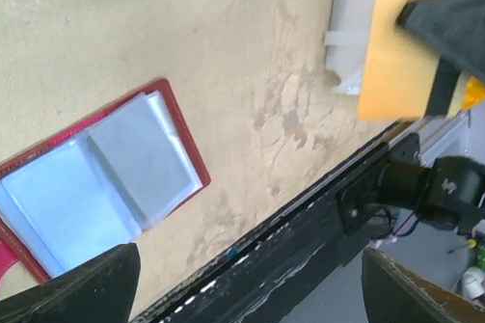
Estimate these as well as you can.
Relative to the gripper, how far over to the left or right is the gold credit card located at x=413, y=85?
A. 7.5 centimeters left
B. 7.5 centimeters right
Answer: B
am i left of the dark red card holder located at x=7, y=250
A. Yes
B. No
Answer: B
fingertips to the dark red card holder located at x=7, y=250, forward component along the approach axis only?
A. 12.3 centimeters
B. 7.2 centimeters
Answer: B
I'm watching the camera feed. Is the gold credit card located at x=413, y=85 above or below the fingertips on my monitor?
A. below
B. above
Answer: B
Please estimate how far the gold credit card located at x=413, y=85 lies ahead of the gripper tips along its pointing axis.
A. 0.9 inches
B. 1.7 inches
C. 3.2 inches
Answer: C
